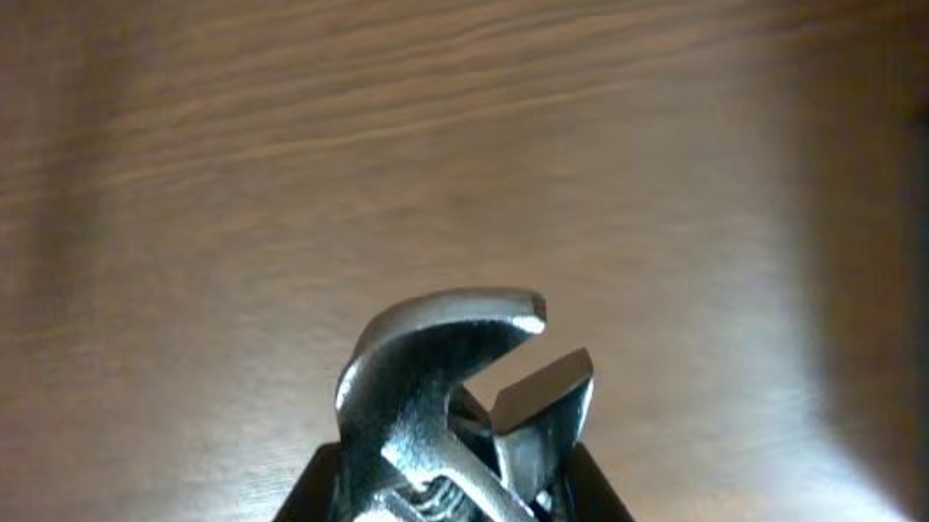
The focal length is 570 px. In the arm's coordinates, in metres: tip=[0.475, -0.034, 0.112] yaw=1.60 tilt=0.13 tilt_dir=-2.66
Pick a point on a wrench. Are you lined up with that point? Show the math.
Wrench: at (436, 362)
Going straight down, the gripper lands at: (459, 478)
Offset right in the picture: about -0.003 m
Offset up in the picture: about 0.022 m
Picture right, in the arm's axes = (cos(yaw), sin(yaw)) = (cos(1.60), sin(1.60)) = (-0.029, 1.000)
Picture up, in the arm's axes = (-sin(yaw), cos(yaw)) = (-1.000, -0.029)
Move = offset right * picture right + offset up * picture up = -0.003 * (-0.029, 1.000) + 0.022 * (-1.000, -0.029) = (-0.022, -0.004) m
Target = tip + move = (0.475, -0.034) + (-0.022, -0.004) = (0.453, -0.038) m
Length of the move = sqrt((-0.022)^2 + (-0.004)^2) = 0.022 m
Lined up (within 0.02 m)? 0.022 >= 0.02, so no
